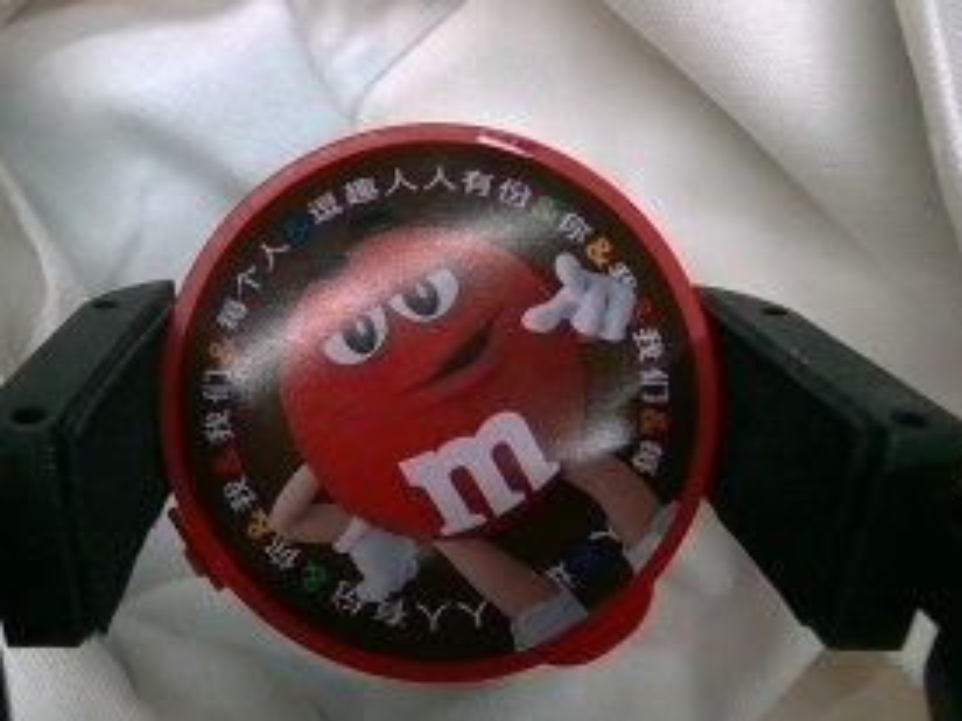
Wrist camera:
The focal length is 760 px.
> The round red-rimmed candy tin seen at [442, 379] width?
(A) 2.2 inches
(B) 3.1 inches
(A) 2.2 inches
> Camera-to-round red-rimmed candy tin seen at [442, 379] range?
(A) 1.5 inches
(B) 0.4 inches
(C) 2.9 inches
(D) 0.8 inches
(C) 2.9 inches
